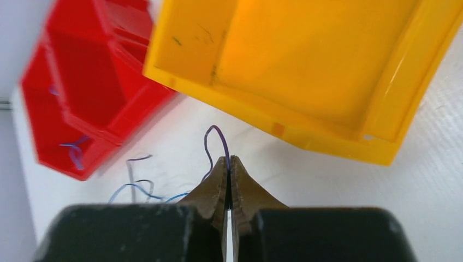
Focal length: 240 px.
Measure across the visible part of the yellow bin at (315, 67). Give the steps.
Physical size: about 17.3 cm
Opposite edges: (158, 82), (429, 82)
Size in the image = 429 - 158 = 271 px
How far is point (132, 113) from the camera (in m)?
0.269
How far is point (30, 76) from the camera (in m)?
0.357
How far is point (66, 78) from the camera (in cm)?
28.6
